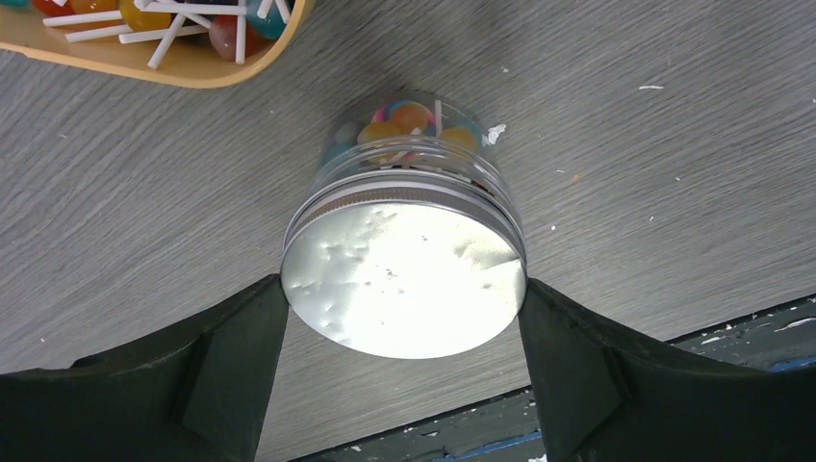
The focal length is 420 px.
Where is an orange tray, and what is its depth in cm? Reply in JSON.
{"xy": [193, 67], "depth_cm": 13.1}
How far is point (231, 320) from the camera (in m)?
0.101
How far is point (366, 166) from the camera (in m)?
0.129
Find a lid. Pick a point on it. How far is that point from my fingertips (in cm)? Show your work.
Where the fingertips would meet: pixel (401, 283), depth ~ 14.9 cm
Lid: pixel (403, 271), depth ~ 13.3 cm
Forward = object depth - fingertip depth = 13.3 - 14.9 = -1.6 cm
Right of the fingertips ~ 0.1 cm
Down from the fingertips ~ -0.6 cm
Total distance = sqrt(forward**2 + right**2 + down**2) = sqrt((-1.6)**2 + 0.1**2 + (-0.6)**2) = 1.7 cm
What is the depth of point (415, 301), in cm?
14.1
